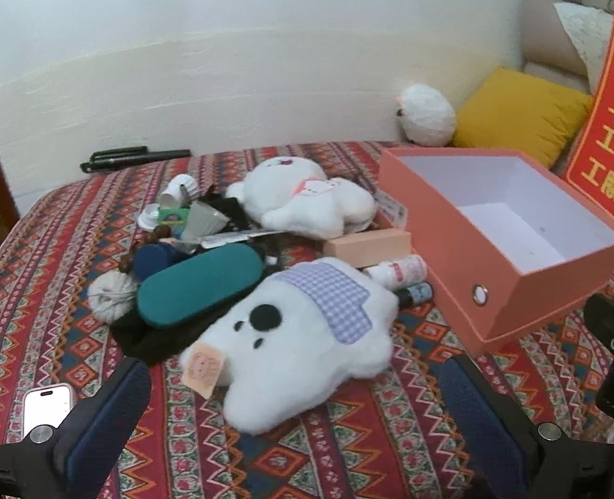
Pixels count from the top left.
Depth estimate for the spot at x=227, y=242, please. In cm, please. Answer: It's 43.8 centimeters away.
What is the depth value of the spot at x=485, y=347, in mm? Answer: I'd estimate 324 millimeters.
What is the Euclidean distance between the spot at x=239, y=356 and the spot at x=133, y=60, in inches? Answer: It comes to 32.1 inches.
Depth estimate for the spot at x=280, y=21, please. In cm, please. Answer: I'd say 71.4 centimeters.
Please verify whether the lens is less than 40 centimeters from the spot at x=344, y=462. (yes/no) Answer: Yes
